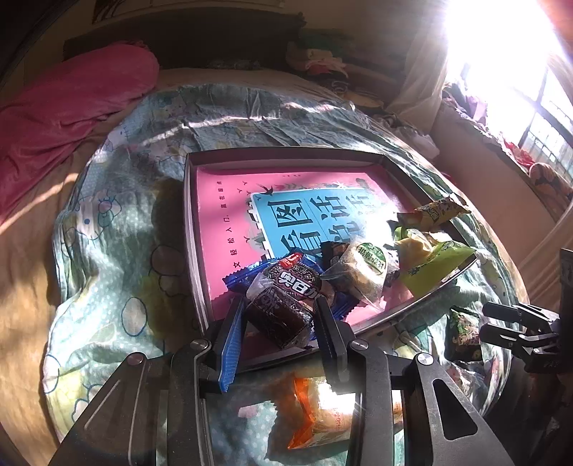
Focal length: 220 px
| depth reading for the spot at [147, 92] | 556 millimetres |
| lens-to-spot at [407, 369] distance | 63 millimetres |
| distance from camera to the spot at [430, 186] | 325 millimetres |
| the spot at [313, 432]-to-spot at [176, 151] depth gap | 175 millimetres |
